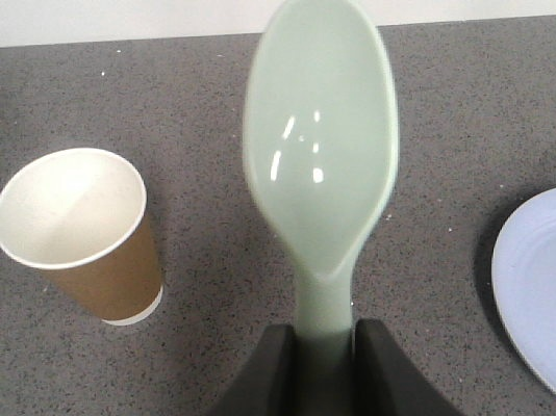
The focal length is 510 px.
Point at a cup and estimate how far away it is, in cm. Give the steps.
Location: (75, 226)
Edge pixels: (60, 150), (90, 311)
Apparent size = √((90 − 60)² + (311 − 150)²) = 164 px
Real size ≈ 11.3 cm
Distance = focal length × real size ÷ apparent size = 510 × 11.3 ÷ 164 = 35.1 cm
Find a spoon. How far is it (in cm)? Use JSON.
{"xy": [320, 120], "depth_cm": 11.5}
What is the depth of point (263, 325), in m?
0.414
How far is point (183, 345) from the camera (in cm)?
40.1
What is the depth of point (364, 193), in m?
0.114
